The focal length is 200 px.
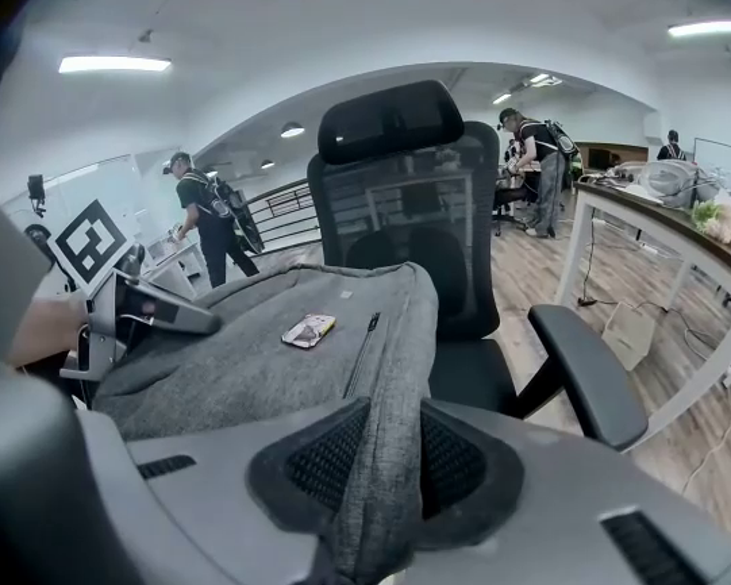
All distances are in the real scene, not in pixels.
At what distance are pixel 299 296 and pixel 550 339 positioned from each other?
1.157 ft

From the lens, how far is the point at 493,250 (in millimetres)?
1827

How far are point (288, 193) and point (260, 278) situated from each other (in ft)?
11.861

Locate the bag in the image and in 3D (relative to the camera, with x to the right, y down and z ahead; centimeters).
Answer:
[251, 355], at (-10.9, 5.9, 18.0)

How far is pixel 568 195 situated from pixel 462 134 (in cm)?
385.4

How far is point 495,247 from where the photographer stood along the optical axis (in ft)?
6.161

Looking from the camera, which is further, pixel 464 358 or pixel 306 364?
pixel 464 358

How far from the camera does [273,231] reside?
3.576 meters

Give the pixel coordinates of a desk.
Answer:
[684,239]

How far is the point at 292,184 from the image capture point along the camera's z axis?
120.17 inches

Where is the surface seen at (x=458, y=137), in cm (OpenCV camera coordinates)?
(20.8, -36.9, 38.6)

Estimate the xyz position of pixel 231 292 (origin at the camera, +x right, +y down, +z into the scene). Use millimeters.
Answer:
(-177, -1, 251)

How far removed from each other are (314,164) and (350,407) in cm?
64.3

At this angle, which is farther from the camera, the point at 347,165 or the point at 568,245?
the point at 568,245

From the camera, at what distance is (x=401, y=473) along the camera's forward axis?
8.4 cm

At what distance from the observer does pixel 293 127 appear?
382.6 cm

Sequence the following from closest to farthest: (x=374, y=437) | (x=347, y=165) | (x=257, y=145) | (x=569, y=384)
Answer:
(x=374, y=437) < (x=569, y=384) < (x=347, y=165) < (x=257, y=145)

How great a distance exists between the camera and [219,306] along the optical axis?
0.758 ft

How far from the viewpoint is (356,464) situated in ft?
0.300
